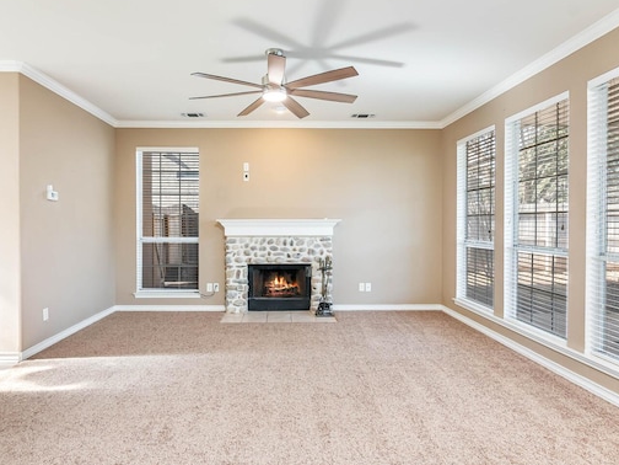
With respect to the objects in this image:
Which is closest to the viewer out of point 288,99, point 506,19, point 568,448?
point 568,448

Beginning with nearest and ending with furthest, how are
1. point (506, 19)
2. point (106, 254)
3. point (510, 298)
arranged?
1. point (506, 19)
2. point (510, 298)
3. point (106, 254)

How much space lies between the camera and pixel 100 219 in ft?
16.7

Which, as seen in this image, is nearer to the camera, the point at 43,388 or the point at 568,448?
the point at 568,448

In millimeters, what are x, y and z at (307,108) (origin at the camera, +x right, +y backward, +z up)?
(-33, -5038, 1607)

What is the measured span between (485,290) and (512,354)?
1.08 m

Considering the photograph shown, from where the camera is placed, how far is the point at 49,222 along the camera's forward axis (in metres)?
3.96

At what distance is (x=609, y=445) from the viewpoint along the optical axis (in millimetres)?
2357

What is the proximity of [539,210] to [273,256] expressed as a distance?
10.7ft

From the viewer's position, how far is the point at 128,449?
2.17m

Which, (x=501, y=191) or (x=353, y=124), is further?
(x=353, y=124)

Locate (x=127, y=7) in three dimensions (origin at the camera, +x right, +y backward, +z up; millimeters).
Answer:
(-1280, -2636, 1569)

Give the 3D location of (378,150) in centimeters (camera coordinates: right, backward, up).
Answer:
(103, -585, 122)

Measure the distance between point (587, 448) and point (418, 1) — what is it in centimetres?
296

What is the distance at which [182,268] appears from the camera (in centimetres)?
574

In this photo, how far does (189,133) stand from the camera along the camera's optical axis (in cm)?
563

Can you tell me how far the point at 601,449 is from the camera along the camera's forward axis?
7.60 feet

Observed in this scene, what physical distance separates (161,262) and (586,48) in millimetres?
5462

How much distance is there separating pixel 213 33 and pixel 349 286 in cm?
390

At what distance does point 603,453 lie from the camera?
89.8 inches

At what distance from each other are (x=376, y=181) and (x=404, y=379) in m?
3.25

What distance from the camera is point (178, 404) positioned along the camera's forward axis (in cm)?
274

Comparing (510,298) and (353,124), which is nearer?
(510,298)
